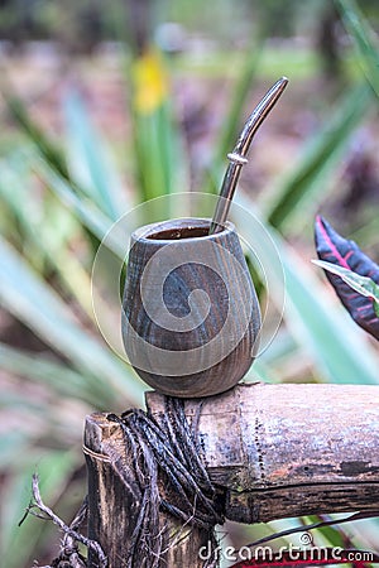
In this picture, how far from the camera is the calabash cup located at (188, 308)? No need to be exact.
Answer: roughly 25 in
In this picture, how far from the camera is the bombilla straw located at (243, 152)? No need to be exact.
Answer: roughly 25 in
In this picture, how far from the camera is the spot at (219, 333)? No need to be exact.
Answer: roughly 25 in
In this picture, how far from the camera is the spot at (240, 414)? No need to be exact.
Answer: roughly 26 in
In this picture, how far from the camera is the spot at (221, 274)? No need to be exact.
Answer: roughly 25 in
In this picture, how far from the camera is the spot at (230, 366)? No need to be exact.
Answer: roughly 26 in
